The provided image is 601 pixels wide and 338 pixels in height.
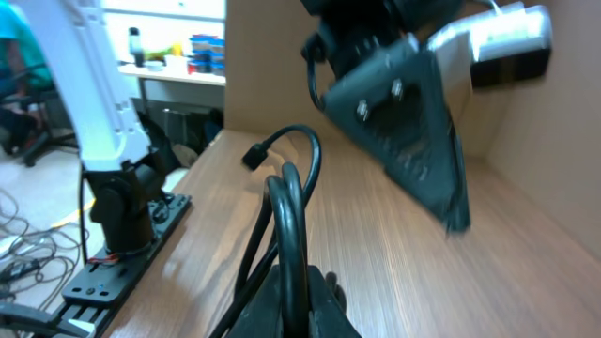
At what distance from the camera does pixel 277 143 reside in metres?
0.871

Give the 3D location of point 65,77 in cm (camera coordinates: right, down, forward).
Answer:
(-23.5, -9.2, 30.6)

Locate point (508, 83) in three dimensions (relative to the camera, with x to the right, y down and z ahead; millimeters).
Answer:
(144, -58, 205)

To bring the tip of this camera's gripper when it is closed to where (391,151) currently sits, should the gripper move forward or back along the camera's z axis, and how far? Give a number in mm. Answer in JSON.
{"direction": "forward", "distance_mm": 70}

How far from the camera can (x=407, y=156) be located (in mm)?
162

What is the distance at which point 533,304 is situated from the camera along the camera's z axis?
0.435 m

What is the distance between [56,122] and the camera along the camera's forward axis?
8.000ft

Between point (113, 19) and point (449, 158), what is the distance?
2.830 m

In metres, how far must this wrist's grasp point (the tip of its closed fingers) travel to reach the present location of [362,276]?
0.395

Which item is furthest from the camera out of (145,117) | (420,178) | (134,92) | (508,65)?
(134,92)

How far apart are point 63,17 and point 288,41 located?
0.590 m

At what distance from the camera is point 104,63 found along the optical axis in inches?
12.50

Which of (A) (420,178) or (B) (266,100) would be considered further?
(B) (266,100)

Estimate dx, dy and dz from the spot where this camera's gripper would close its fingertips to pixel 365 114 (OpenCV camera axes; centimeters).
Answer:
(3.9, -6.6, 7.7)

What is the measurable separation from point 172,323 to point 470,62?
40.6cm

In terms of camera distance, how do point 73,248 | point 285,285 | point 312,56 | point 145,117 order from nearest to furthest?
point 285,285, point 312,56, point 73,248, point 145,117

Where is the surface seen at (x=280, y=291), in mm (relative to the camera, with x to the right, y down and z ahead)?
(-4, 30, 74)

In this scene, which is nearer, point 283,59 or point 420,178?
point 420,178

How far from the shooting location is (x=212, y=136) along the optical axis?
2.222 metres

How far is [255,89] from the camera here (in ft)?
2.869

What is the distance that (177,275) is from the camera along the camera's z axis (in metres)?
0.432

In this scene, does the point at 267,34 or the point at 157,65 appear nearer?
the point at 267,34

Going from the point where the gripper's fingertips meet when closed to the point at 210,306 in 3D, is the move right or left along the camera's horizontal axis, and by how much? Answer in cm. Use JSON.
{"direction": "left", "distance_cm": 11.1}

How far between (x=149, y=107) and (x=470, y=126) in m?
2.295

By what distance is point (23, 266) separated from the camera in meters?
1.401

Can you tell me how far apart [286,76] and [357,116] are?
2.338 ft

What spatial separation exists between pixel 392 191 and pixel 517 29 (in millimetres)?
530
